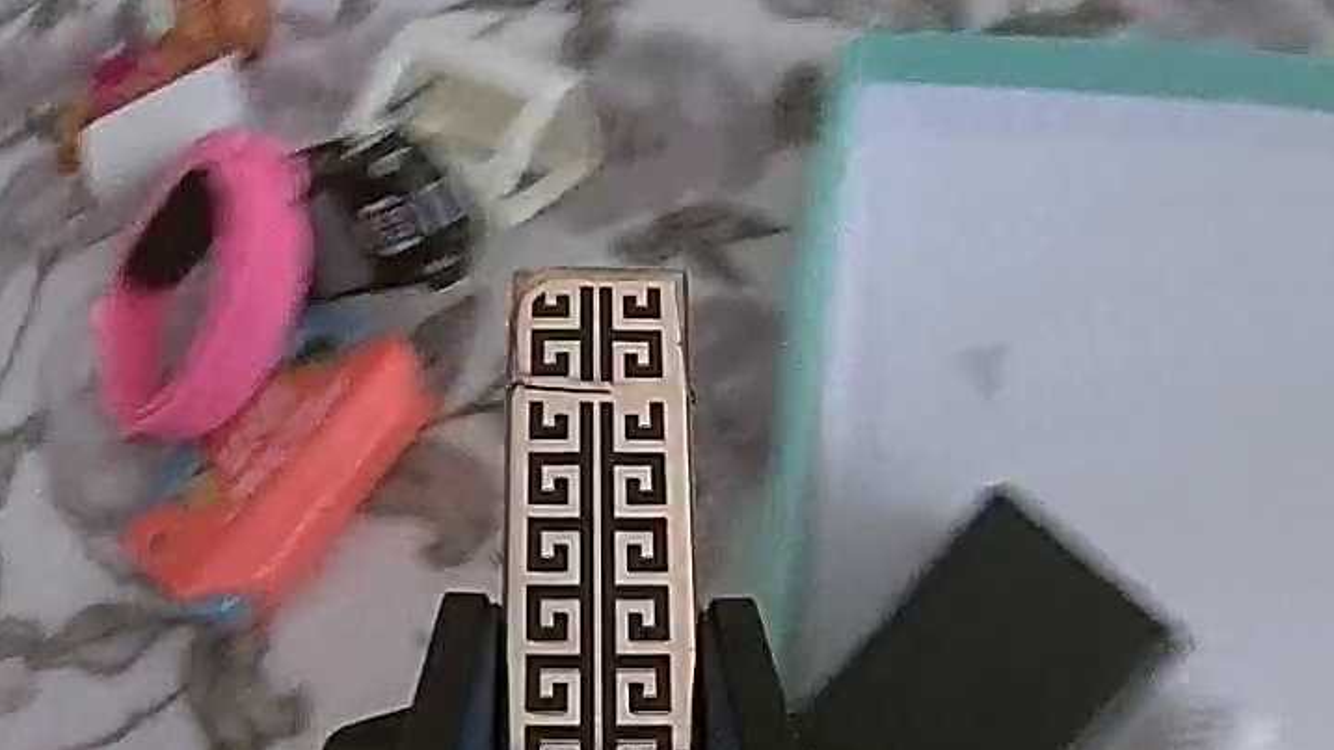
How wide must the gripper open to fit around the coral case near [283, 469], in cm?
3.1
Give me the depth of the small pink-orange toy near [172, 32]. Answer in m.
0.298
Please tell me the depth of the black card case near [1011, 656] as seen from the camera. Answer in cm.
16.1
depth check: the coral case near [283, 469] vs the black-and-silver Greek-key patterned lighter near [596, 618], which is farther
coral case
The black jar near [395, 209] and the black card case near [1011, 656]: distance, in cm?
14.0
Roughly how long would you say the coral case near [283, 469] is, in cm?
7.0
